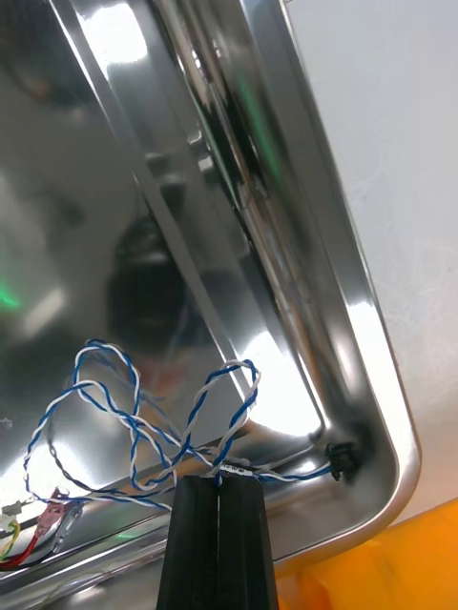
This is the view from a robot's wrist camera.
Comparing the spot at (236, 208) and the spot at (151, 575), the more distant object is the spot at (151, 575).
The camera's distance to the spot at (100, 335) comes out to 6.0 inches.
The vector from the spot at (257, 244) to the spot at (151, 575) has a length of 6.1 inches.
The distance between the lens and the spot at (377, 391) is 5.4 inches.
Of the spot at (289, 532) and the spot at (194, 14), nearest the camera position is the spot at (194, 14).
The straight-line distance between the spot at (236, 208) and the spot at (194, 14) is 2.4 inches.
